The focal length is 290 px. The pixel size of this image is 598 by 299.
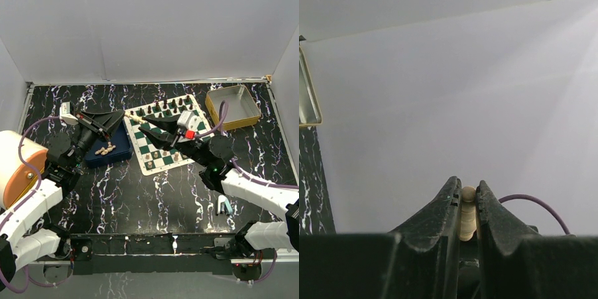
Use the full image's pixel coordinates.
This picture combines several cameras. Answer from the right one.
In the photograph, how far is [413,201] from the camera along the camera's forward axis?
0.80 m

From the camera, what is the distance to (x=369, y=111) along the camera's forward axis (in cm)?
82.8

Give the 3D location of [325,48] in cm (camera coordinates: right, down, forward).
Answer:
(-35.2, -29.0, 85.3)

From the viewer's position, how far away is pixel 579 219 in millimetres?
778

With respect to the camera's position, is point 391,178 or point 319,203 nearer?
point 319,203

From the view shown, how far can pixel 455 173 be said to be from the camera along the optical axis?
0.80m

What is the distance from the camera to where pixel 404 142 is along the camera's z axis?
81.6cm

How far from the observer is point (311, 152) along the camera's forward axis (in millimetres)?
734

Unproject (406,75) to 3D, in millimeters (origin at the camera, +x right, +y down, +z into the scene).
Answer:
(-120, -211, 837)

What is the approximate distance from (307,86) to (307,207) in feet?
0.91

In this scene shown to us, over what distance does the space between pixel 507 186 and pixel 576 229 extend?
22.8 cm

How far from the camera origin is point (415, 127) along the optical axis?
0.82 metres

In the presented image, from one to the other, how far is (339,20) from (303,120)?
29.3cm

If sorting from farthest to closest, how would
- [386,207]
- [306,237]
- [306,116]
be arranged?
[386,207]
[306,116]
[306,237]

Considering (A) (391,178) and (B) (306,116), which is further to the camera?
(A) (391,178)

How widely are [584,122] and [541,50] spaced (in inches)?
9.84

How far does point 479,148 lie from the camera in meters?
0.81

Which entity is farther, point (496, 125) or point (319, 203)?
point (496, 125)

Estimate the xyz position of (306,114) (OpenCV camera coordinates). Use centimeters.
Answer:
(-33.1, -8.2, 69.7)

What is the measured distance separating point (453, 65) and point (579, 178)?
48.5cm

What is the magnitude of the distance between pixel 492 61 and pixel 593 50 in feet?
1.02

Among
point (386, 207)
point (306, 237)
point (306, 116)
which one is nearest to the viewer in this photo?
point (306, 237)

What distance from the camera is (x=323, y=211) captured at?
0.72 metres
